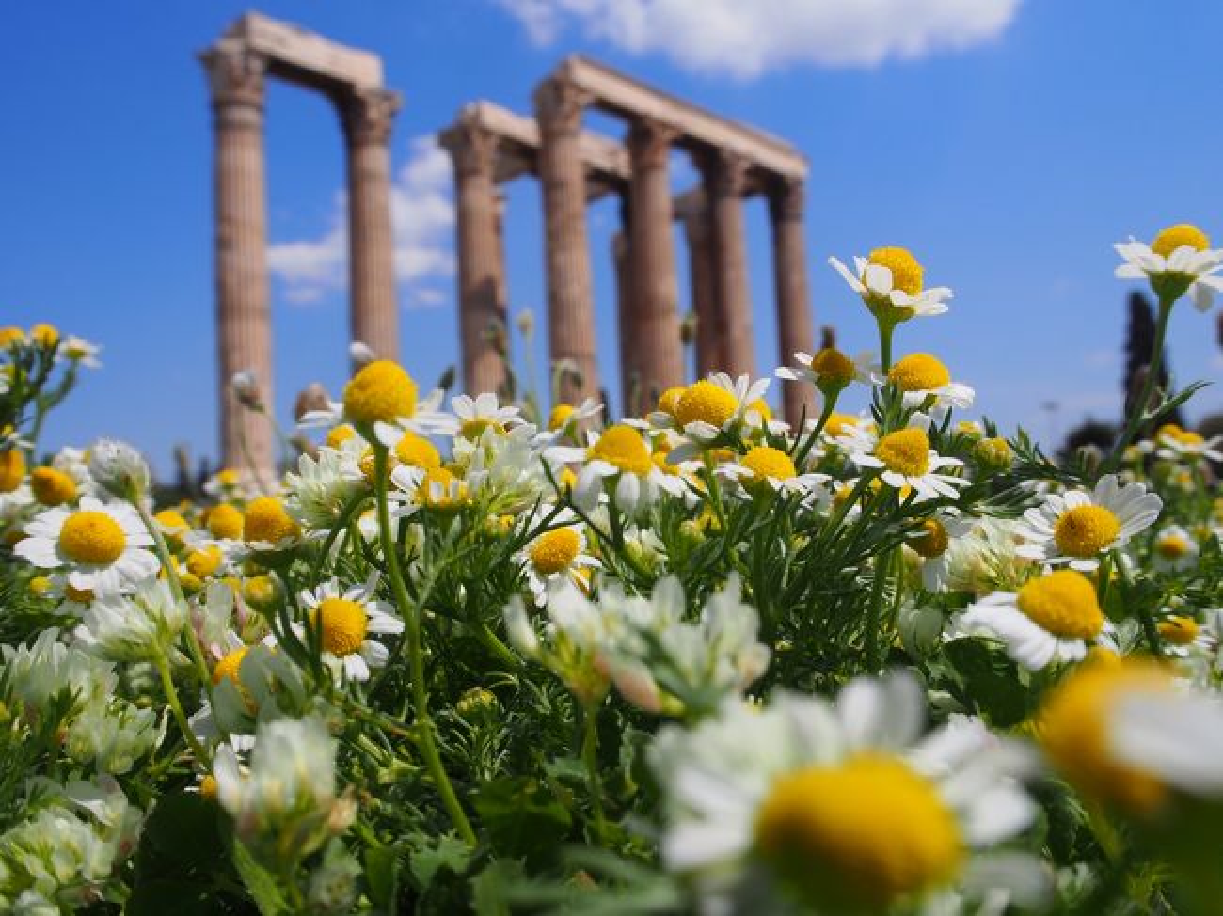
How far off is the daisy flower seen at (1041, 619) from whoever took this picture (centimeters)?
23.5
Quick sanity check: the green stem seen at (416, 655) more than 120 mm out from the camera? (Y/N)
Y
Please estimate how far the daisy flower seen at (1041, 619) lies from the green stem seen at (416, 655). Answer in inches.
3.7
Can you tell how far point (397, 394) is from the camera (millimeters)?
247
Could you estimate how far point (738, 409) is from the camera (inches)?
12.2
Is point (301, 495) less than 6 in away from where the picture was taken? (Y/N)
N
